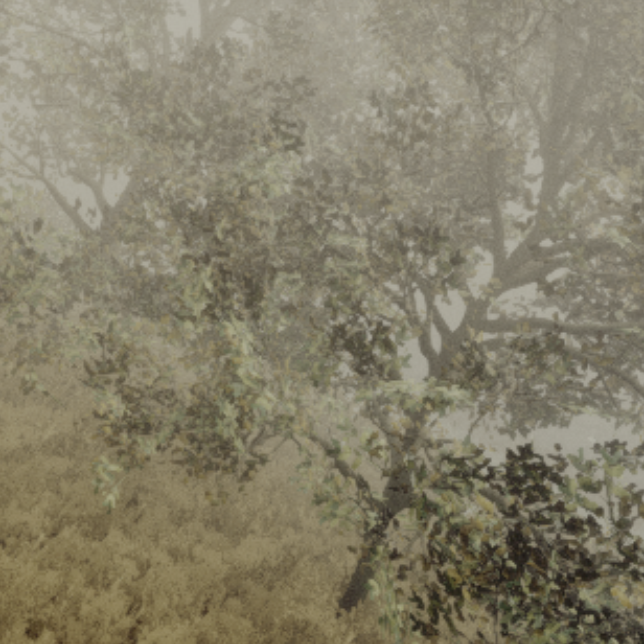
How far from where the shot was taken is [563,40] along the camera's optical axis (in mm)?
9764

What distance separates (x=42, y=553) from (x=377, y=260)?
16.8ft

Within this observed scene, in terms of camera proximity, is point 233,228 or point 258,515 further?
point 258,515

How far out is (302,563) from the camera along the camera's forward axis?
10.8m

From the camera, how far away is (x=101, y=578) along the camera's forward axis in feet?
27.2

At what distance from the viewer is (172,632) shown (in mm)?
7919

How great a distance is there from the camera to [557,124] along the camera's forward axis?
1034 cm

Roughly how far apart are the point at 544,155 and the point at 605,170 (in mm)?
882

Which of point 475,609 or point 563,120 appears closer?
point 475,609

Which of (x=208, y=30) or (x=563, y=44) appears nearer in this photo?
(x=563, y=44)

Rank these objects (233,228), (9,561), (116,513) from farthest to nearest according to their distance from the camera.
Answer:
1. (116,513)
2. (233,228)
3. (9,561)

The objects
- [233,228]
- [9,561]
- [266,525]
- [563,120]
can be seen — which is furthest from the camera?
[266,525]

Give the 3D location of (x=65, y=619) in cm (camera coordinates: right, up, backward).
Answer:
(-258, -285, -716)

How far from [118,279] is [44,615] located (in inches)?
251

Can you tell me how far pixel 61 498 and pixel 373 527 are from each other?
4.40m

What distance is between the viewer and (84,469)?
10.5 meters

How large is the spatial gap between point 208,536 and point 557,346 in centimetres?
588

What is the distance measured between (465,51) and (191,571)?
7.45 metres

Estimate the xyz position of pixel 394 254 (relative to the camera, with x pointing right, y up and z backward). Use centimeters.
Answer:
(88, 92, -851)

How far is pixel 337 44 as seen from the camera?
16083 millimetres

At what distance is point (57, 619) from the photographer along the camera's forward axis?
692cm

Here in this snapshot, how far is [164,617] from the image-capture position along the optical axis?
8.15 metres

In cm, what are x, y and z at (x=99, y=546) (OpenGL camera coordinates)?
(-264, -251, -829)
